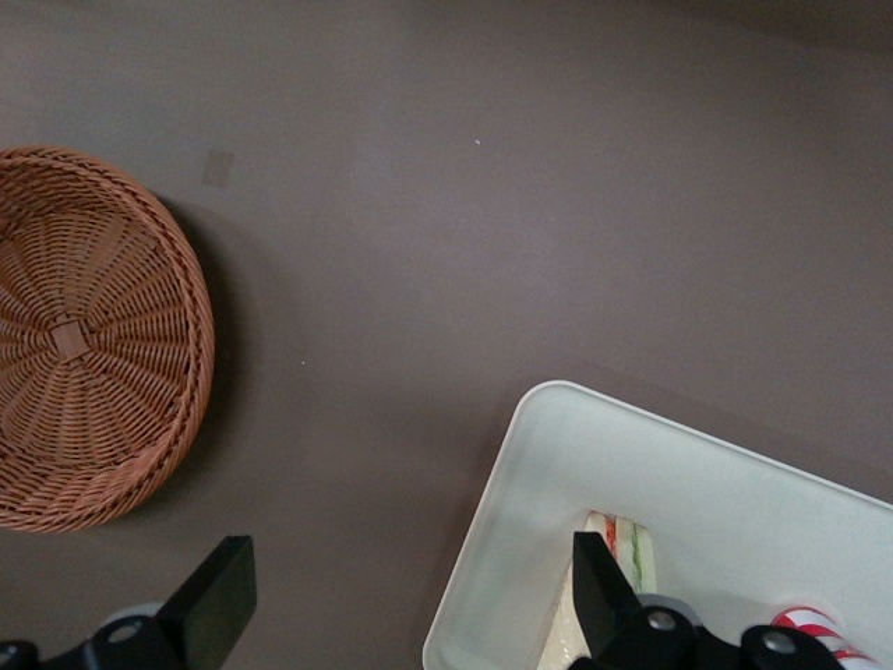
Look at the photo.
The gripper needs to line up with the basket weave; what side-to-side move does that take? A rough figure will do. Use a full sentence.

Relative to the jaws, the side-to-side position of the basket weave is 0.27m left.

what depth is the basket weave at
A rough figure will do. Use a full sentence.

From the viewpoint of this photo, the basket weave is 0.44m away.

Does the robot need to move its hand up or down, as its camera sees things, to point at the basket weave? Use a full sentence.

In the camera picture, the jaws need to travel toward the basket weave by going up.

